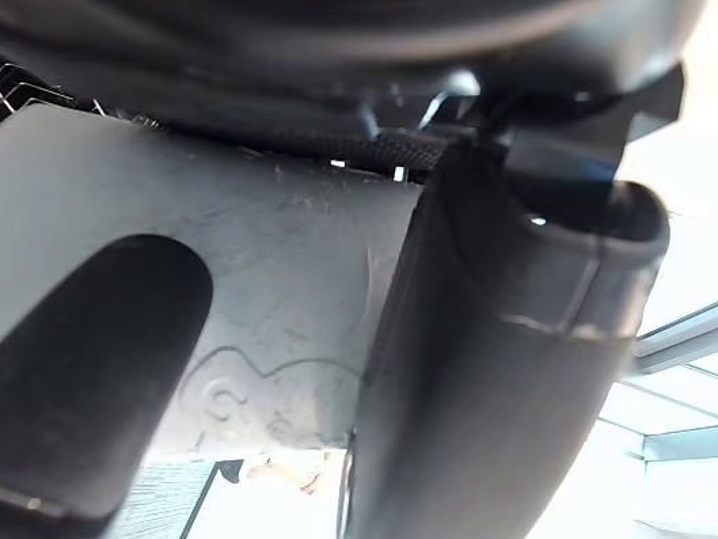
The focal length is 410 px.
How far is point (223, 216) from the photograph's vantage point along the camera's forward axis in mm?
81

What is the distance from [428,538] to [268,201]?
2.65 inches

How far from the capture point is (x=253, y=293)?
3.19 inches

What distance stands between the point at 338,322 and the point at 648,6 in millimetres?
67

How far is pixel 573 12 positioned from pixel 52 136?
87 mm

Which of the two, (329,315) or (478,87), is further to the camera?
(329,315)

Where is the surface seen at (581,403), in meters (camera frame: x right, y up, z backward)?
(0.033, -0.020, -0.060)

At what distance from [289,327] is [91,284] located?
33 millimetres

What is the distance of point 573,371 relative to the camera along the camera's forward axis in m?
0.058

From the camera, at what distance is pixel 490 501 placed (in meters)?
0.066

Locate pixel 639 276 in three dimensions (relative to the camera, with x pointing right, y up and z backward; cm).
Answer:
(3.8, -0.1, -5.3)

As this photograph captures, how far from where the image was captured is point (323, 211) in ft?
0.279

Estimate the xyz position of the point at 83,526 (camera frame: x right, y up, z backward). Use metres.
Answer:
(-0.031, -0.029, -0.049)

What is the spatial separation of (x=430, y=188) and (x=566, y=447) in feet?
0.151

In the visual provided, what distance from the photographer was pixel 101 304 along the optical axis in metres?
0.066

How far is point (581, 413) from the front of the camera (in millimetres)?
61

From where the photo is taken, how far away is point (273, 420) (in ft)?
0.273

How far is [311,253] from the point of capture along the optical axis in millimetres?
83

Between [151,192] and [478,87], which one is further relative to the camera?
[151,192]

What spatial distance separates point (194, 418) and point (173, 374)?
0.016 metres

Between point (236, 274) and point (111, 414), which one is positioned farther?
point (236, 274)
